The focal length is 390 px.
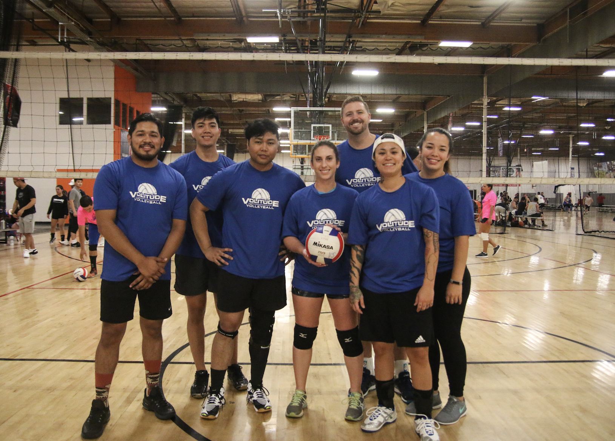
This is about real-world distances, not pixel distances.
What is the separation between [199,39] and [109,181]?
34.3 feet

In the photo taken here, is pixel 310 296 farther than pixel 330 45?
No

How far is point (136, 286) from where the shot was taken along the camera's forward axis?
7.38 feet

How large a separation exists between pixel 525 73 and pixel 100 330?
12.4 m

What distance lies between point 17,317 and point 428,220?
464 centimetres

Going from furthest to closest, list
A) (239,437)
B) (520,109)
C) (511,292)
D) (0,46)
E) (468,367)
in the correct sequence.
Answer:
(520,109) > (511,292) > (0,46) > (468,367) > (239,437)

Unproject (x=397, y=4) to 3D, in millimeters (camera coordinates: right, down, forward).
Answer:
(2043, -4895, 8789)

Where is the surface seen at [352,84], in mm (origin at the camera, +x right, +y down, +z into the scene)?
(1534, -4679, 13281)

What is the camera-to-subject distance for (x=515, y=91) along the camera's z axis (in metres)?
13.2

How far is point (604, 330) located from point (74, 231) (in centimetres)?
1192

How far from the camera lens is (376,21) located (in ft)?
32.7

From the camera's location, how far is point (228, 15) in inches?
381

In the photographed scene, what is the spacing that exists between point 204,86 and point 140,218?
40.2ft

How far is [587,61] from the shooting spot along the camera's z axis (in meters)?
3.99

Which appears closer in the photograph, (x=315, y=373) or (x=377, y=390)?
(x=377, y=390)

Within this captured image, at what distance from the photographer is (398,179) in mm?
2182

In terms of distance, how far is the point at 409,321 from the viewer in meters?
2.10

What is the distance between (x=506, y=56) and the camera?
11812 mm

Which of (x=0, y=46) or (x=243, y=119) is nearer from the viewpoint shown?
(x=0, y=46)

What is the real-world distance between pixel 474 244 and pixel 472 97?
5458 millimetres

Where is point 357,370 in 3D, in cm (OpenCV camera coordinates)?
(31, 93, 240)

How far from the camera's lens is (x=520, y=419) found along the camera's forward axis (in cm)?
238

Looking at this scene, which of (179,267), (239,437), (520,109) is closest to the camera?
(239,437)
